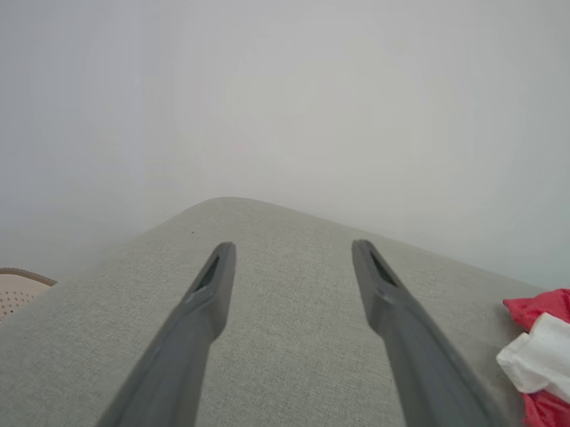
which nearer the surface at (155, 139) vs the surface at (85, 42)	The surface at (85, 42).
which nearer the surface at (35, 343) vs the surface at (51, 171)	The surface at (35, 343).
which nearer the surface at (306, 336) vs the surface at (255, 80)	The surface at (306, 336).
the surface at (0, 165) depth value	21.2 inches.
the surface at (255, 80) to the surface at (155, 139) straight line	12.9 inches.
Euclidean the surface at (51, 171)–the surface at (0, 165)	3.8 inches.
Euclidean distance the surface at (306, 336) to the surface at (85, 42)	29.0 inches.
